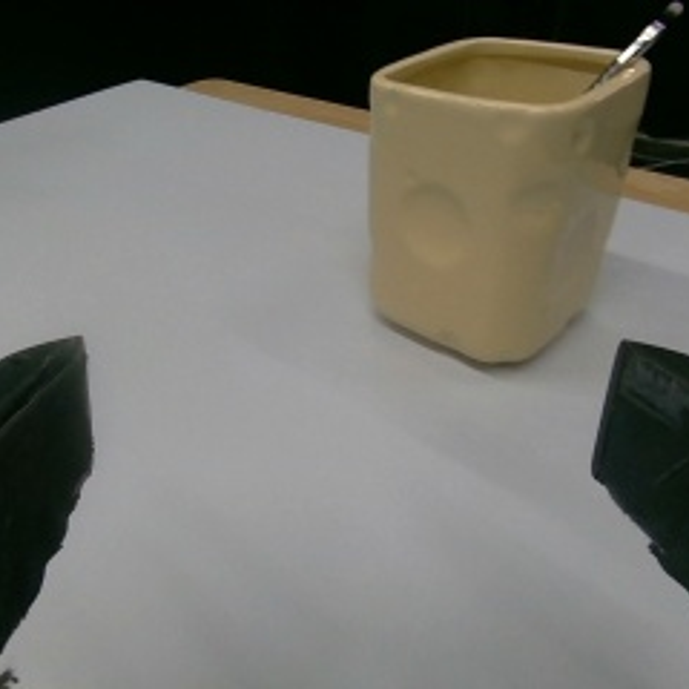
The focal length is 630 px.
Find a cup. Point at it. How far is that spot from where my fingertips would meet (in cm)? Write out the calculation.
Where the fingertips would meet: pixel (329, 380), depth ≈ 11.2 cm
Cup: pixel (495, 196), depth ≈ 21.3 cm
Forward = object depth − fingertip depth = 21.3 − 11.2 = 10.1 cm
Right of the fingertips ≈ 6.5 cm
Down from the fingertips ≈ -5.7 cm
Total distance = √(forward² + right² + down²) = √(10.1² + 6.5² + (-5.7)²) = 13.3 cm
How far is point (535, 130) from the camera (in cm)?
19.6
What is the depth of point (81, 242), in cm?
38.7
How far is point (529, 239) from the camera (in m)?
0.219
